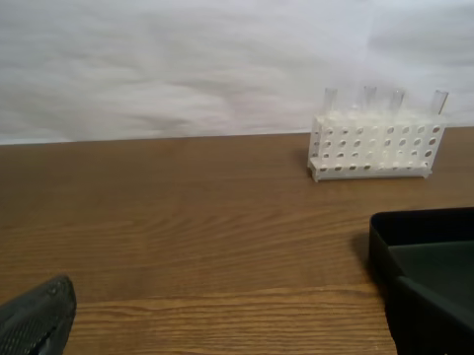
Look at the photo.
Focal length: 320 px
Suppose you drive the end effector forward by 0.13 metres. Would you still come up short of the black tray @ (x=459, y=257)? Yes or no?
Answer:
yes
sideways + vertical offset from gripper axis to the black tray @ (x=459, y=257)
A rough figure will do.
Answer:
right: 0.23 metres / down: 0.15 metres
